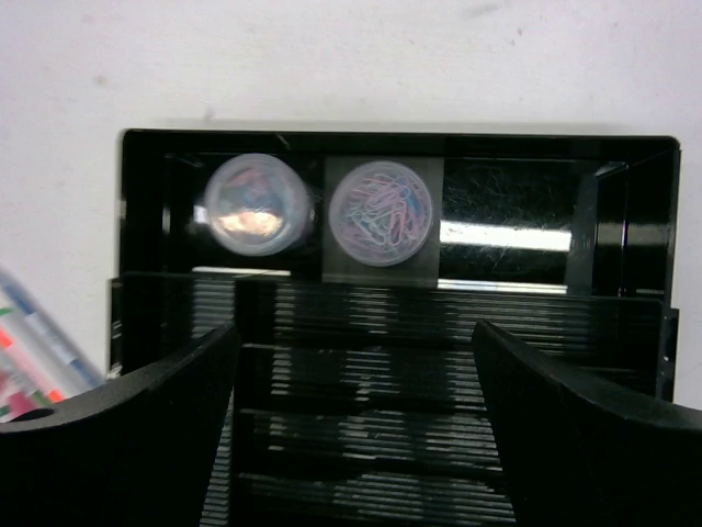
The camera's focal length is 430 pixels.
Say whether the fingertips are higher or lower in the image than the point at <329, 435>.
In the image, the fingertips appear higher than the point at <329, 435>.

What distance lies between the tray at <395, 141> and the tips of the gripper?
Close to 0.142 m.

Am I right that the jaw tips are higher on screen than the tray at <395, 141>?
No.

